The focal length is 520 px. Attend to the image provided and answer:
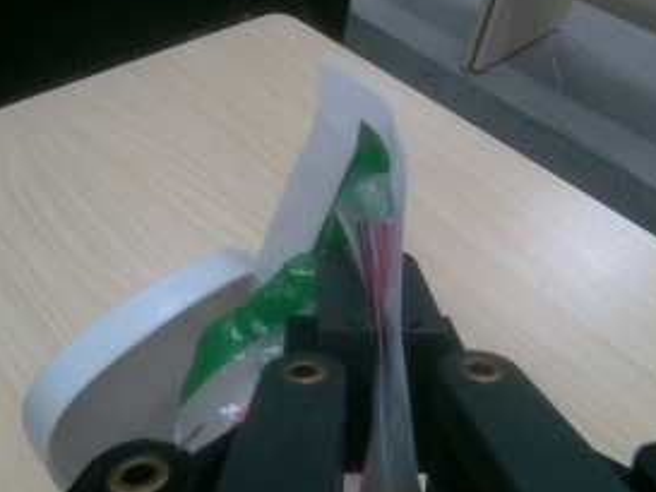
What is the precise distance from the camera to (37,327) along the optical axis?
0.996ft

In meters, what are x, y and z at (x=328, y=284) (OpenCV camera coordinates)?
(0.000, 0.007, 0.093)

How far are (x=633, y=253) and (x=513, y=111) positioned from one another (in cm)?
137.7

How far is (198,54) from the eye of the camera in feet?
1.657

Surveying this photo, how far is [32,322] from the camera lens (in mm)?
305

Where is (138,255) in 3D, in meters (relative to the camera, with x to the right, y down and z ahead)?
(-0.127, 0.006, 0.344)

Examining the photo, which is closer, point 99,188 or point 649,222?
point 99,188

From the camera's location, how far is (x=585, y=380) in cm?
31.9

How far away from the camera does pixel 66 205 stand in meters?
0.366

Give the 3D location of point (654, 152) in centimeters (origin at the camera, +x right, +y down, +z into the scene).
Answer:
(98.2, -28.2, 159.6)

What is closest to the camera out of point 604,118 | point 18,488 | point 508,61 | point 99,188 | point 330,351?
point 330,351

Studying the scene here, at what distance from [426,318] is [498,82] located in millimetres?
1841

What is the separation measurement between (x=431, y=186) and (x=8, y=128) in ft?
1.121

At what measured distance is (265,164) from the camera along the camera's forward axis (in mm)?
414

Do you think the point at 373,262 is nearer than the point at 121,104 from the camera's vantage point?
Yes

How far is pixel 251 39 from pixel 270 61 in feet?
0.144

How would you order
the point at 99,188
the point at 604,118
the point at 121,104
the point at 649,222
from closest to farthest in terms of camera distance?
the point at 99,188 → the point at 121,104 → the point at 649,222 → the point at 604,118

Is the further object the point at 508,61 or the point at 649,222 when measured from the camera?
the point at 508,61

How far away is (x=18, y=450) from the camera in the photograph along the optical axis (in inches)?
10.20

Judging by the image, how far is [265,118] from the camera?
45.0 cm

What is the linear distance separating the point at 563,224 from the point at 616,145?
4.619 ft

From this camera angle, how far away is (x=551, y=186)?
0.433m

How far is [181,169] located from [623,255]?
338mm
